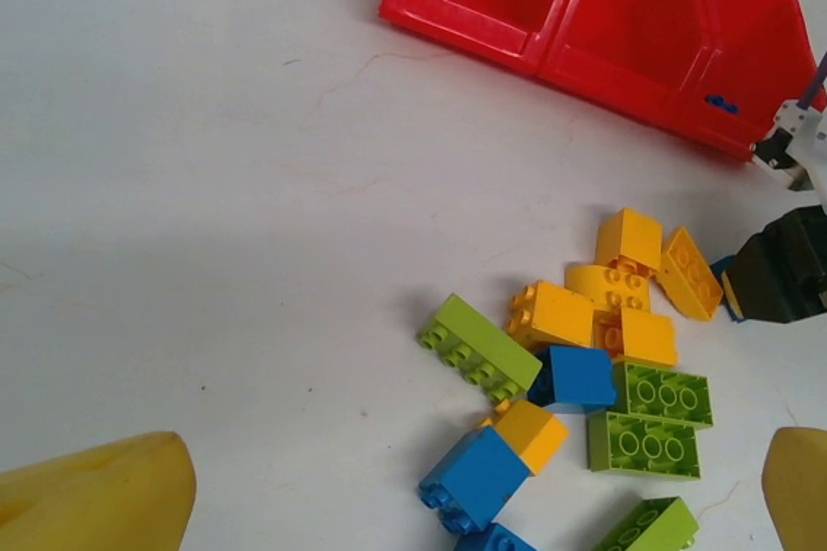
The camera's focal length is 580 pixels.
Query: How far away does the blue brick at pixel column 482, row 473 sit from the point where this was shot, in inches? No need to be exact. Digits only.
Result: 11
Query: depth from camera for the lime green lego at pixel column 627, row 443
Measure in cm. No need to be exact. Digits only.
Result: 33
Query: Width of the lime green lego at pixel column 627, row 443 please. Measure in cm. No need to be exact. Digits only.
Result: 3
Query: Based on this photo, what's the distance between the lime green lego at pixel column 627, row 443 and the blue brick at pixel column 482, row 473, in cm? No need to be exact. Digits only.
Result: 10
